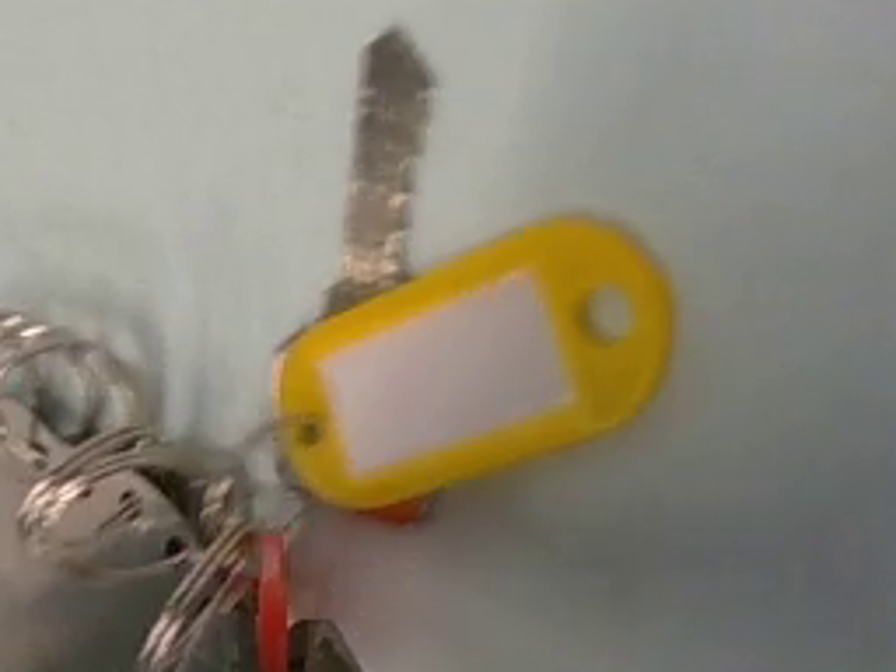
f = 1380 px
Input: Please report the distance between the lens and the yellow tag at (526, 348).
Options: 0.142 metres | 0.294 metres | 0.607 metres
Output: 0.142 metres
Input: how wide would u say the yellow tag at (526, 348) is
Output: 0.023 metres.
